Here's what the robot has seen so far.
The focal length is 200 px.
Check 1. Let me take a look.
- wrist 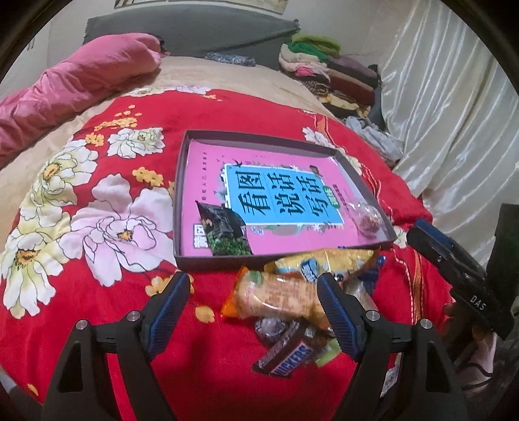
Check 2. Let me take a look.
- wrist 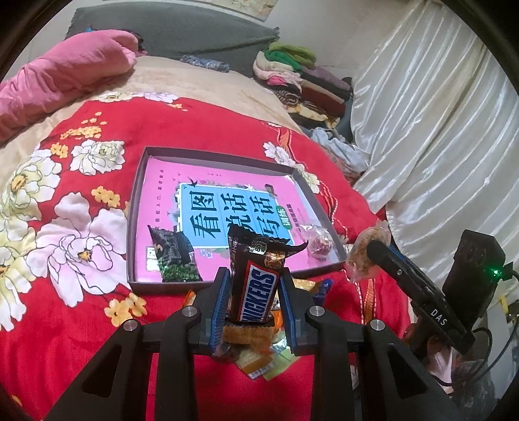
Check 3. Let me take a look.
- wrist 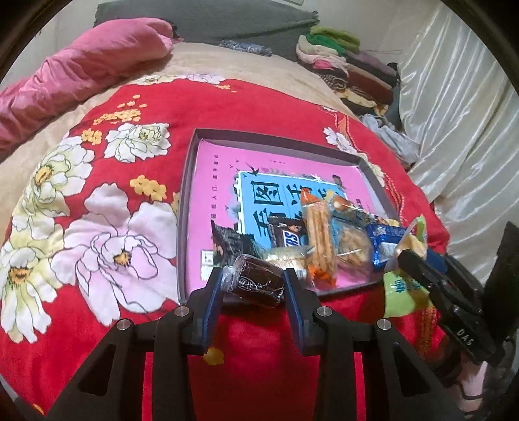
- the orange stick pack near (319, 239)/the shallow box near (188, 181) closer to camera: The orange stick pack
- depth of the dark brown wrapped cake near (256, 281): 0.107 meters
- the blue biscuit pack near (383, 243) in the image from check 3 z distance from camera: 0.193 meters
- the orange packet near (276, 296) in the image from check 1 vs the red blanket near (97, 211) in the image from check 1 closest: The orange packet
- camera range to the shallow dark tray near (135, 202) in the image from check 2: 0.215 meters
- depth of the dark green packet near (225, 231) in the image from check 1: 0.183 meters
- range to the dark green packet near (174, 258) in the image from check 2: 0.182 meters
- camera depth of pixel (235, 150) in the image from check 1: 0.323 meters
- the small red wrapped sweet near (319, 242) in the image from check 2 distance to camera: 0.289 meters
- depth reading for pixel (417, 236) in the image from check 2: 1.131 meters
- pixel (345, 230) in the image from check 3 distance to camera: 0.216 meters
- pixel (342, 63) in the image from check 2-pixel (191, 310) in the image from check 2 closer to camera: Pixel (191, 310) in the image from check 2
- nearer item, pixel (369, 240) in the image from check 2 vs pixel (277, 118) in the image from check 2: Pixel (369, 240) in the image from check 2
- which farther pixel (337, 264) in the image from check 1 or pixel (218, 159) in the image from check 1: Pixel (218, 159) in the image from check 1
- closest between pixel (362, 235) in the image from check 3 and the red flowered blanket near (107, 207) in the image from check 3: The red flowered blanket near (107, 207) in the image from check 3
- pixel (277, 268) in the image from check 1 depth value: 0.168 meters
